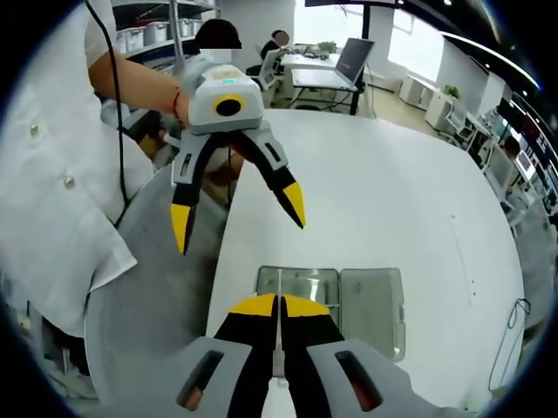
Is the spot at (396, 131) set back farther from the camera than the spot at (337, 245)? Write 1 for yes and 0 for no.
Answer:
1
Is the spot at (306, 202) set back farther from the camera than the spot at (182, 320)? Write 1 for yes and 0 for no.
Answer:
1
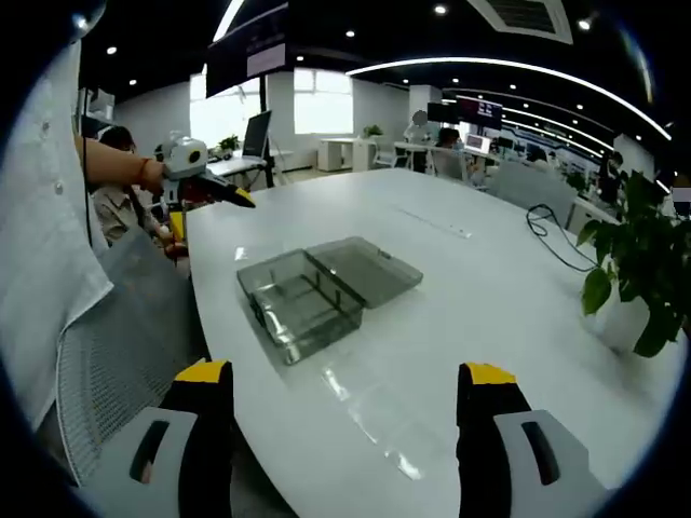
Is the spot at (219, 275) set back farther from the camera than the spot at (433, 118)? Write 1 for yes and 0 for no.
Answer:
0
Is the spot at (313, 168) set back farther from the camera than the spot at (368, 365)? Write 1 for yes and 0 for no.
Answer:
1
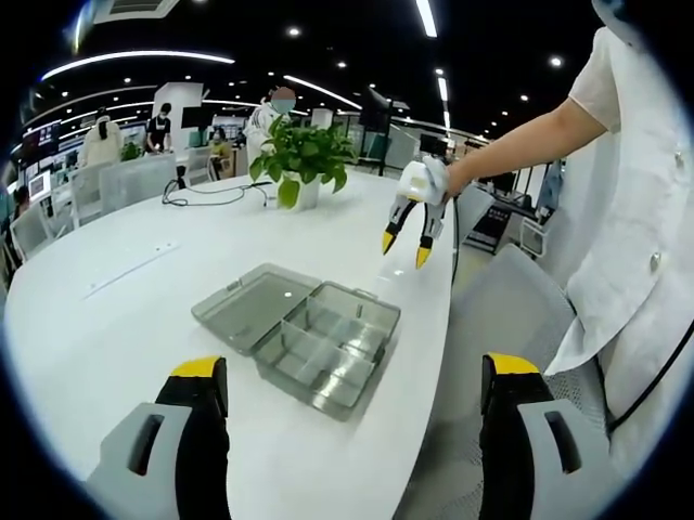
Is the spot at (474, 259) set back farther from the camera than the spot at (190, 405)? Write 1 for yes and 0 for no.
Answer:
1
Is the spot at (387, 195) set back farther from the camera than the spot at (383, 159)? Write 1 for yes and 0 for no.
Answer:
0
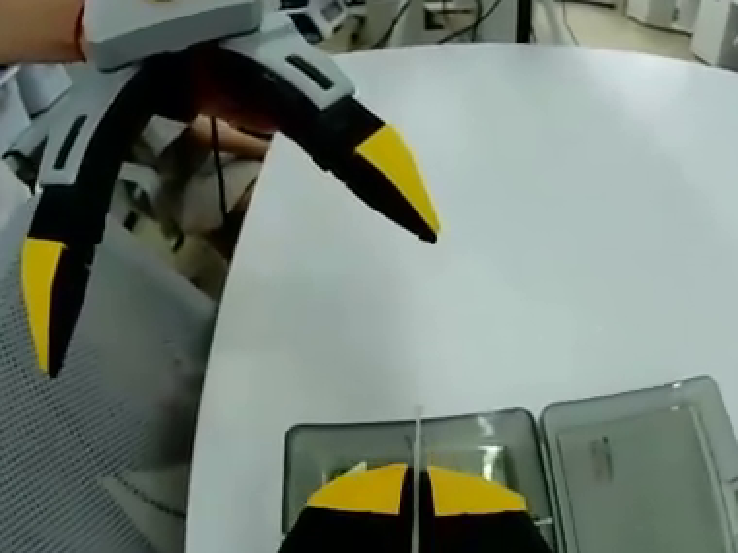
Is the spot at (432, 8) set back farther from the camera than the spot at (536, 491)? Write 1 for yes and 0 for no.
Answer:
1
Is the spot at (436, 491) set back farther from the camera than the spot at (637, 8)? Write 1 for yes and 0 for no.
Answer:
0
